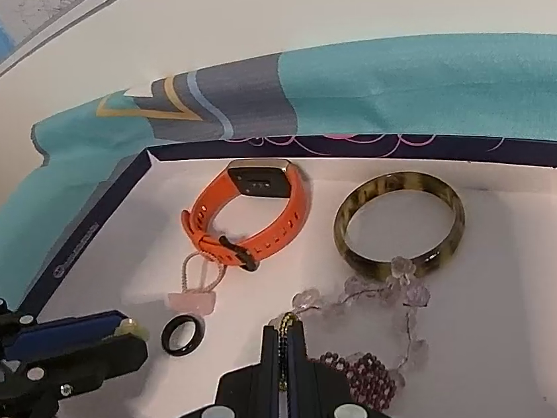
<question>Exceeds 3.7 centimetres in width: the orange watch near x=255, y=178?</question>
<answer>yep</answer>
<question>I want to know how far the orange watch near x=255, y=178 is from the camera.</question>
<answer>approximately 22.7 centimetres</answer>
